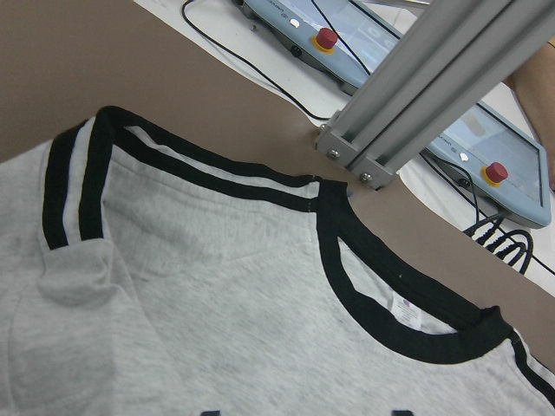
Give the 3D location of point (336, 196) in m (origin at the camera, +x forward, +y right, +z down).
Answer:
(0.296, 0.043, -0.010)

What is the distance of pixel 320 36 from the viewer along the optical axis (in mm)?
557

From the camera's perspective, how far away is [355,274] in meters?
0.278

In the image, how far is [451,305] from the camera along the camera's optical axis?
0.987 feet

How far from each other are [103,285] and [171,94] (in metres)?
0.169

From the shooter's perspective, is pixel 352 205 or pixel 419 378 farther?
pixel 352 205

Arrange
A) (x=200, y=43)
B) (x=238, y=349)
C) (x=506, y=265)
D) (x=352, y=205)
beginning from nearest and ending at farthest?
(x=238, y=349) < (x=352, y=205) < (x=506, y=265) < (x=200, y=43)

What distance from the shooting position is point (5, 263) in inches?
7.35

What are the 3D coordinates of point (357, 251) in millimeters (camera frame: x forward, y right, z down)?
(289, 57, 30)

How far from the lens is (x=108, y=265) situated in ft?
0.570

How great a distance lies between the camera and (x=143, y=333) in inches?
6.43

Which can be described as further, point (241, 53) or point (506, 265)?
point (241, 53)

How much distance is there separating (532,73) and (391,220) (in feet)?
2.660

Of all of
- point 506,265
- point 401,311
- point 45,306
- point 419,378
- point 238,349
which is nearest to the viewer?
point 45,306

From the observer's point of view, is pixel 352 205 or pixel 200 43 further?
pixel 200 43

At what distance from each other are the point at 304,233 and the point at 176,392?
140 mm

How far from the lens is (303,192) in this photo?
0.941 feet

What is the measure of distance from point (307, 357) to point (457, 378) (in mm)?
114

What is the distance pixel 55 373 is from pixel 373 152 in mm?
246

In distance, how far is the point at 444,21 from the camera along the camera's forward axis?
0.236 m

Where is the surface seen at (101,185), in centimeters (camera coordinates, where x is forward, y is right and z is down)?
(18.8, -8.2, -1.2)

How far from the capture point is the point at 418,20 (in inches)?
9.68

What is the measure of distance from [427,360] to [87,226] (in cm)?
22.2
